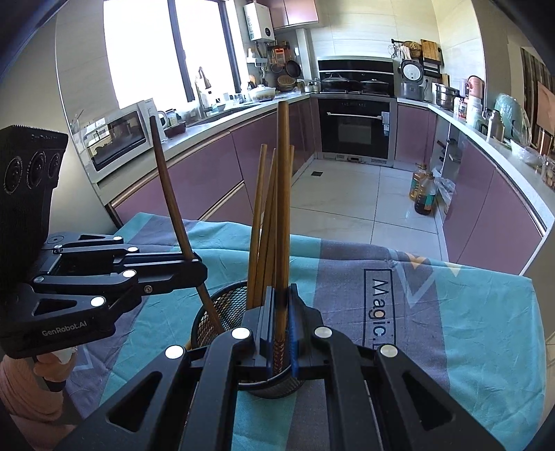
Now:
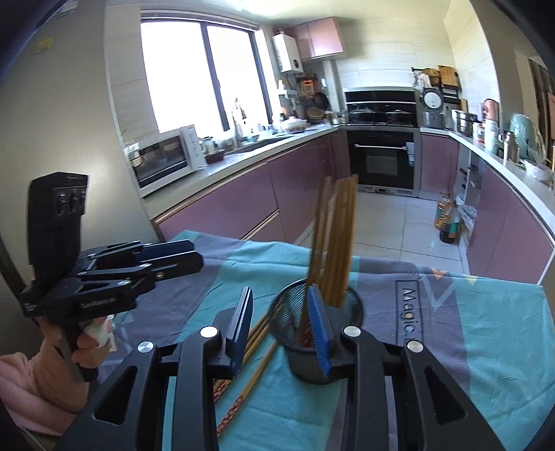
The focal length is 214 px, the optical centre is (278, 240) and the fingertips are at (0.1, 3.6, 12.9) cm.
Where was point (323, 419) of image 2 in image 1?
[276, 437]
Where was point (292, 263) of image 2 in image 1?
[243, 248]
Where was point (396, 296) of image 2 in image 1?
[365, 289]
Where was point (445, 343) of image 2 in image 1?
[421, 348]
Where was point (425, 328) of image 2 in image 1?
[399, 330]
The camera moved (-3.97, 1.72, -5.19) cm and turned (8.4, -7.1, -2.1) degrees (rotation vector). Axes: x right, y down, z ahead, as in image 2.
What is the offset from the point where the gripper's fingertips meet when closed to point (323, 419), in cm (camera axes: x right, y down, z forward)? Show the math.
Match in image 1: (276, 437)
Lens distortion: too large to triangulate
Depth ≈ 15.9 cm
Right of the camera ≈ 4.6 cm
Down from the camera ≈ 18.6 cm
From the fingertips = (right, down, depth) - fingertips = (4.6, 18.6, 15.9) - (0.1, 3.6, 12.9) = (4.5, 15.0, 3.0) cm
Is that point where the fingertips would close? no
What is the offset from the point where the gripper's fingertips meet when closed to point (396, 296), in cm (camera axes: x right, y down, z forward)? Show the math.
Match in image 1: (365, 289)
Lens distortion: too large to triangulate
Depth ≈ 27.0 cm
Right of the camera ≈ 17.2 cm
Down from the camera ≈ 8.1 cm
From the fingertips = (right, down, depth) - fingertips = (17.2, 8.1, 27.0) - (0.1, 3.6, 12.9) = (17.1, 4.5, 14.1) cm
Is that point where the fingertips would close? no
